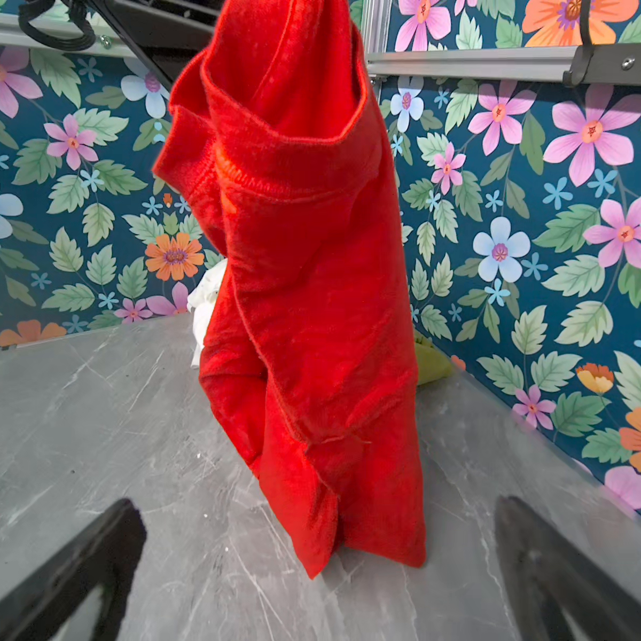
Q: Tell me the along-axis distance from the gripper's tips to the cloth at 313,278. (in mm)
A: The forward distance from the fingertips along the gripper's pointing direction to the cloth at 313,278 is 91 mm.
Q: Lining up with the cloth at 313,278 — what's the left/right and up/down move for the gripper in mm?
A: Aligning the claw with the cloth at 313,278 in the gripper's own frame takes 1 mm to the right and 26 mm up.
